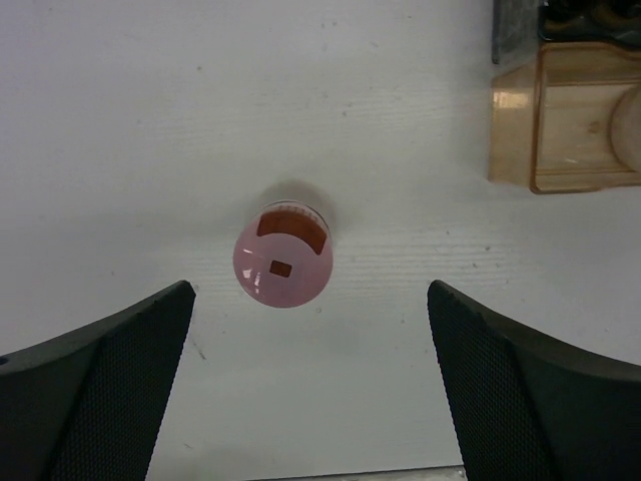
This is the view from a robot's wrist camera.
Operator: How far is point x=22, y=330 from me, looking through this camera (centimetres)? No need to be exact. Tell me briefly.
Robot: From the viewpoint of this photo, point x=22, y=330 is 29 centimetres away.
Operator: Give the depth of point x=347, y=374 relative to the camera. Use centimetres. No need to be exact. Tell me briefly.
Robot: The camera sees point x=347, y=374 at a depth of 31 centimetres.
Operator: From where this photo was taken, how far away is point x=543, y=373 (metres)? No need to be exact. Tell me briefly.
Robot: The depth of point x=543, y=373 is 0.07 metres.
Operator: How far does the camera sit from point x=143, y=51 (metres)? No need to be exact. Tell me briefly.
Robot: From where the picture was taken, point x=143, y=51 is about 0.26 metres away.
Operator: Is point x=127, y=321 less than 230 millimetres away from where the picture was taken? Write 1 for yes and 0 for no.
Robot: 1
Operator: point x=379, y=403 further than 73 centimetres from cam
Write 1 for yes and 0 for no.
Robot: 0
